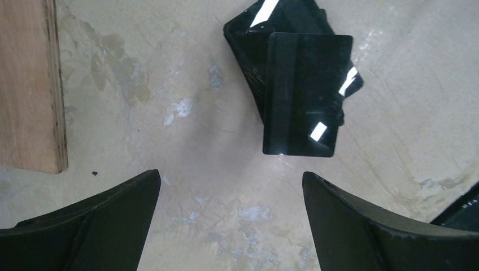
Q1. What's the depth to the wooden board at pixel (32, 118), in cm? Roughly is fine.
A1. 20

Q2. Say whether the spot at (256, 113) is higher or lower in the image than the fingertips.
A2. higher

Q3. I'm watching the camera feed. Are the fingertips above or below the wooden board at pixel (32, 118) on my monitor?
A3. below

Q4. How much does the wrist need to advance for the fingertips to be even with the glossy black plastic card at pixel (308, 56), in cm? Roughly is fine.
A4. 6

